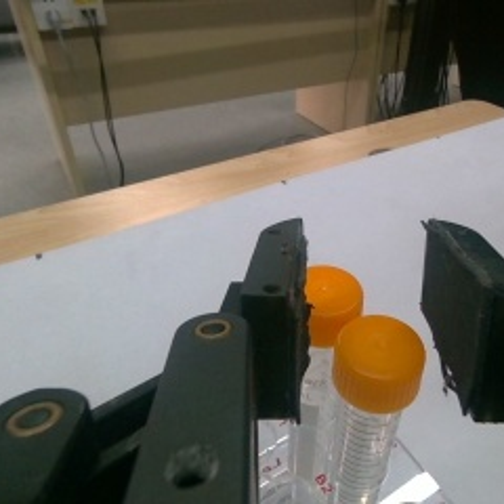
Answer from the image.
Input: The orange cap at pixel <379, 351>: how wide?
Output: 1.9 centimeters
